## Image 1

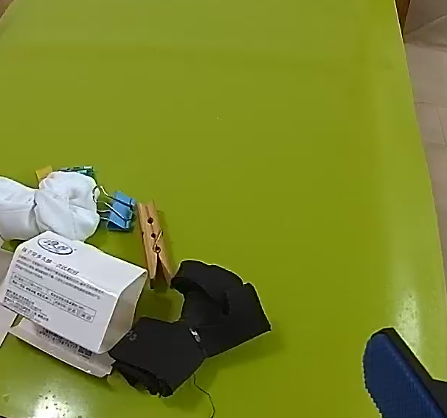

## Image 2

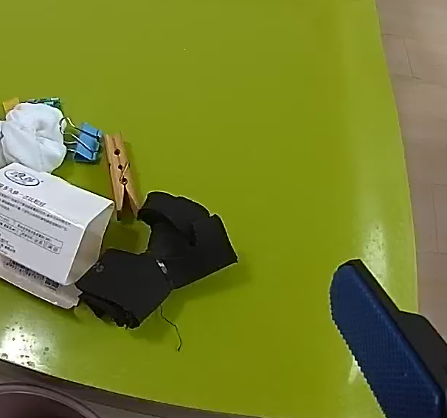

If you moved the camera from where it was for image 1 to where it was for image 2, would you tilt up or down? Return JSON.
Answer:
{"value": "down"}
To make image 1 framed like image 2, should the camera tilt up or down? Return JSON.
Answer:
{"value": "down"}
